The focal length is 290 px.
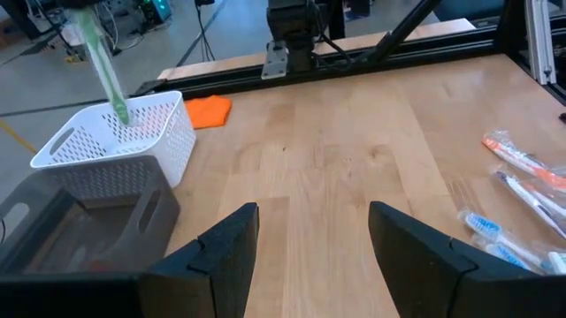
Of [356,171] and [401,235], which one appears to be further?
[356,171]

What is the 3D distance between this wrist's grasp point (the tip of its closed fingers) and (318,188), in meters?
0.259

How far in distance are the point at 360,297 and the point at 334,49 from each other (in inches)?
19.74

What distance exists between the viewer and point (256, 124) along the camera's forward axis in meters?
0.495

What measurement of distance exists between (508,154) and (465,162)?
46mm

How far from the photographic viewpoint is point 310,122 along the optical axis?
469 millimetres

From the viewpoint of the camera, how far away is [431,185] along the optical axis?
0.334 meters

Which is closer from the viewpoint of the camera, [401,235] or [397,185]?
[401,235]

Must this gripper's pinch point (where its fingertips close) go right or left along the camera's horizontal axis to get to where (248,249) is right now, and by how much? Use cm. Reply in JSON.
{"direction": "left", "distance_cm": 2.1}

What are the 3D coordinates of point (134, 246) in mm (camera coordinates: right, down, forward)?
(-152, 86, 286)

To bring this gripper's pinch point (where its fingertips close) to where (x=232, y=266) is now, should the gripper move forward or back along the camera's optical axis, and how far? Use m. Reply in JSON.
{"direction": "back", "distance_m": 0.036}

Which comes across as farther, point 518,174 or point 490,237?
point 518,174

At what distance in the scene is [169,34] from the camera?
12.526ft

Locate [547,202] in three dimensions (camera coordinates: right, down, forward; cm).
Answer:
(25.4, 4.0, 27.4)

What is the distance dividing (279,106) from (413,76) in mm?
243

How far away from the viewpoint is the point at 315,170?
39.1cm

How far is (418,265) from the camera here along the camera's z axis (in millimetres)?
73

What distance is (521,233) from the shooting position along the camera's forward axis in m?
0.274

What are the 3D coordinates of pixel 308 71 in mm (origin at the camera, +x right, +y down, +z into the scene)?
(44, -177, 556)

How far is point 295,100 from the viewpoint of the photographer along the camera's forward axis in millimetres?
524

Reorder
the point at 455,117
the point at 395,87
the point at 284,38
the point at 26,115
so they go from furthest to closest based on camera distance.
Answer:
1. the point at 26,115
2. the point at 284,38
3. the point at 395,87
4. the point at 455,117

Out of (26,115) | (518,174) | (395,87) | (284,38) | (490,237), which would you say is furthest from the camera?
(26,115)

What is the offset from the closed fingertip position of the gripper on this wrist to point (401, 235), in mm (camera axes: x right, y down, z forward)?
(23, 2, -29)

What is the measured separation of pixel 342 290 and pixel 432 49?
470 millimetres

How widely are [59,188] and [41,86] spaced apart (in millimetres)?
4105

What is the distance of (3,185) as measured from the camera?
6.694 feet

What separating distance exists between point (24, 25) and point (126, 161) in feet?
19.789
